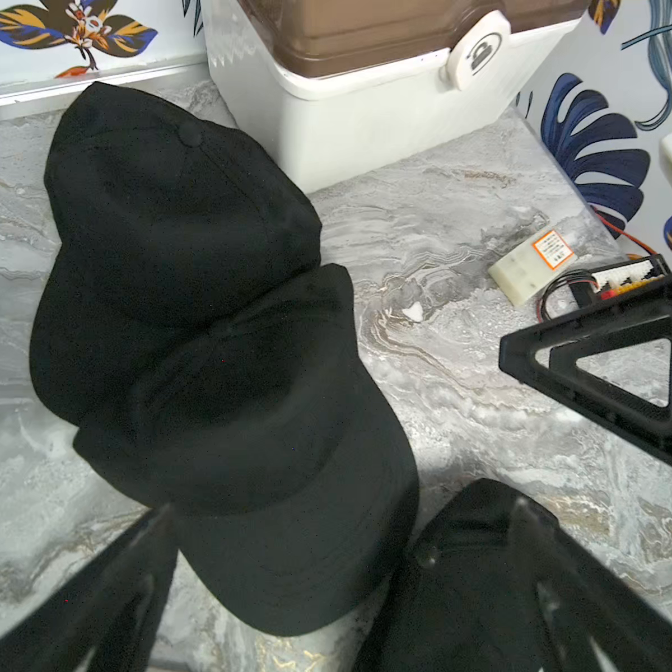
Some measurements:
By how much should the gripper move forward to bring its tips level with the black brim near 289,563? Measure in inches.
3.9 in forward.
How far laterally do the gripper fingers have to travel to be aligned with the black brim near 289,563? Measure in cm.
4.0 cm to the left.
